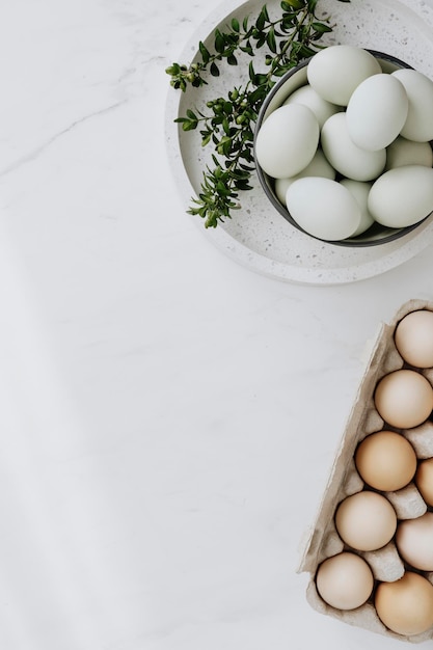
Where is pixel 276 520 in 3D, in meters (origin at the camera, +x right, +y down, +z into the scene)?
(0.08, 0.25, 0.96)

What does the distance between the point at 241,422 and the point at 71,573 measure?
0.30m

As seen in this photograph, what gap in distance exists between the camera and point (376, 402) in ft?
2.71

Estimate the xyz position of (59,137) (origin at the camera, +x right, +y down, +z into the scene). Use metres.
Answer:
(-0.20, -0.24, 0.95)

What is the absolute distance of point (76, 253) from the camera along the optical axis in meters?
0.96

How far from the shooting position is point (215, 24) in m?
0.87

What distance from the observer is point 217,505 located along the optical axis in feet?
3.16

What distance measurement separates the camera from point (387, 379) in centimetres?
82

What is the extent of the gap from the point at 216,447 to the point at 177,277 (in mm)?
221

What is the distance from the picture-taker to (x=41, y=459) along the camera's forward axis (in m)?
0.97

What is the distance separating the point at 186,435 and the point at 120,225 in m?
0.28

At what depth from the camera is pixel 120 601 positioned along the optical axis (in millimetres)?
972

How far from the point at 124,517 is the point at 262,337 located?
0.29 meters

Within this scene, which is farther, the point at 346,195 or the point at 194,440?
the point at 194,440

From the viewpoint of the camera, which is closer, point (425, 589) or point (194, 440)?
point (425, 589)

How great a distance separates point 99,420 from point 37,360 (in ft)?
0.36

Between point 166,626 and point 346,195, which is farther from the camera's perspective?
point 166,626

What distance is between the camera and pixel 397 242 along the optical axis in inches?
35.0

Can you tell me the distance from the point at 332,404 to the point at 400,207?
0.96 feet

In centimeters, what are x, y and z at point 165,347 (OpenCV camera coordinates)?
(-6, 3, 96)

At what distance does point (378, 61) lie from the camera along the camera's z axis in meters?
0.81
